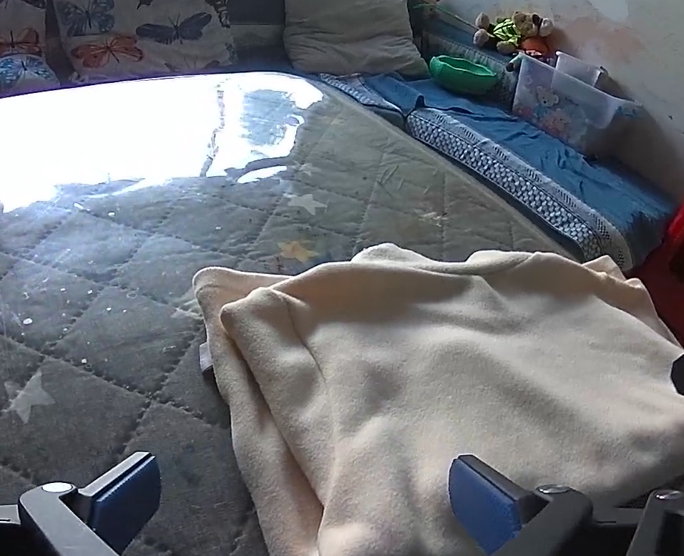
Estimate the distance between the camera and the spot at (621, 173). 164.2 centimeters.
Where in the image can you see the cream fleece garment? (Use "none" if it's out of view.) (453, 388)
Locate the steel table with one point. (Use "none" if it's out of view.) none
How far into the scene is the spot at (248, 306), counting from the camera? 20.9 centimeters.
